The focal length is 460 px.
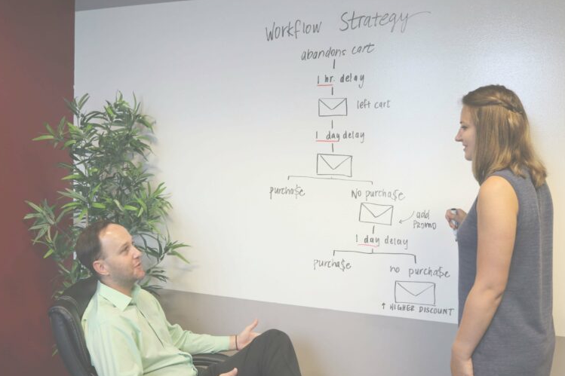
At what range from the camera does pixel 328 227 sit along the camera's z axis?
2.29 m

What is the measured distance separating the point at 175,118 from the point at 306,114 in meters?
0.76

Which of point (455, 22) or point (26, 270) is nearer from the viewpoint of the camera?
point (455, 22)

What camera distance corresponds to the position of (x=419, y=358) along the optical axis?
2185mm

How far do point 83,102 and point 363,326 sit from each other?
184 cm

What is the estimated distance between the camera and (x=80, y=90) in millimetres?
2758

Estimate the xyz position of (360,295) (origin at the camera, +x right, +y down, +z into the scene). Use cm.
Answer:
(38, 52, 225)

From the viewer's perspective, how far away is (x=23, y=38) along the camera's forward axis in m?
2.42

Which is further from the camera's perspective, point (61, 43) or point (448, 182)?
point (61, 43)

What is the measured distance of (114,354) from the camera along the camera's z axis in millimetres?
1645

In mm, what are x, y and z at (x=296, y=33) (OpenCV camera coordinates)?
(71, -769, 2306)

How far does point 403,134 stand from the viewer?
215 centimetres

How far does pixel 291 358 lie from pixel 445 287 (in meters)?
0.77

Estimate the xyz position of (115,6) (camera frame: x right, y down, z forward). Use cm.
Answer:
(-96, -104, 265)

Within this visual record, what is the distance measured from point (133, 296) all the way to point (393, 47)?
5.24 feet

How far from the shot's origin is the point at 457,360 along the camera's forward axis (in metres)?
1.38

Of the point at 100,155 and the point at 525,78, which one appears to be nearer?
the point at 525,78

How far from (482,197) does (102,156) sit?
1.88 m

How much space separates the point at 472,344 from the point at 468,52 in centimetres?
128

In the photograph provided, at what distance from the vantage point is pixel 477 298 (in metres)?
1.30

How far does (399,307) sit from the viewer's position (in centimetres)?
220
